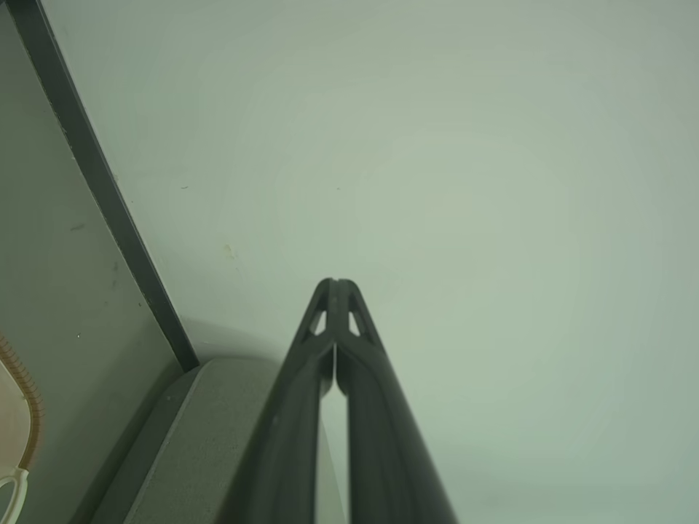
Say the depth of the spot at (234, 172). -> 54 centimeters
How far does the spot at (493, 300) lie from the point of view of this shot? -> 65 centimeters
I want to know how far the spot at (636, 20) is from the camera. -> 40 centimeters
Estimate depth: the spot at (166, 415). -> 62 centimeters
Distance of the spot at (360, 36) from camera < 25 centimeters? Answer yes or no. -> No
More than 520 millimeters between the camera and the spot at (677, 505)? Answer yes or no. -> Yes
